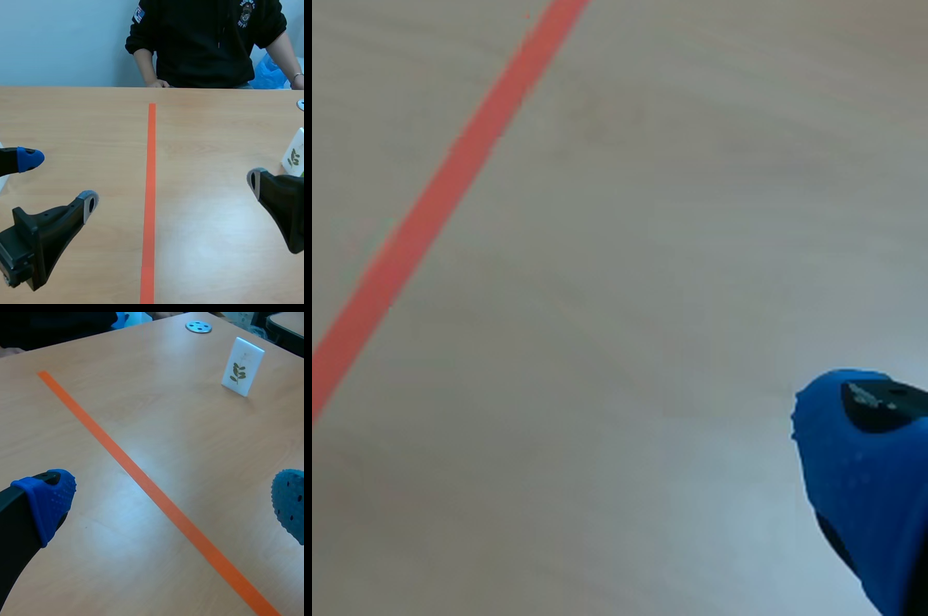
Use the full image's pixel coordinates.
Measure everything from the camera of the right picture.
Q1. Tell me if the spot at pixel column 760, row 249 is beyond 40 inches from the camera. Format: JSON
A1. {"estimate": false}

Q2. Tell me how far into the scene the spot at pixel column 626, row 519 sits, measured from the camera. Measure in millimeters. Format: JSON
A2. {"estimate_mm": 317}

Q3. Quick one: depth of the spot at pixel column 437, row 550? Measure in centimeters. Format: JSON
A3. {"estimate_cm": 31.0}

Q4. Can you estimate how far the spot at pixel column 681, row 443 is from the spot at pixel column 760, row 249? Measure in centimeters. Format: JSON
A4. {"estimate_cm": 10.4}

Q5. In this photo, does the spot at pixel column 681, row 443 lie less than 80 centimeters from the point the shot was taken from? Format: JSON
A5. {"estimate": true}

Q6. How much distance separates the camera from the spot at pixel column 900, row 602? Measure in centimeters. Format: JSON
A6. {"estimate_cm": 9.5}

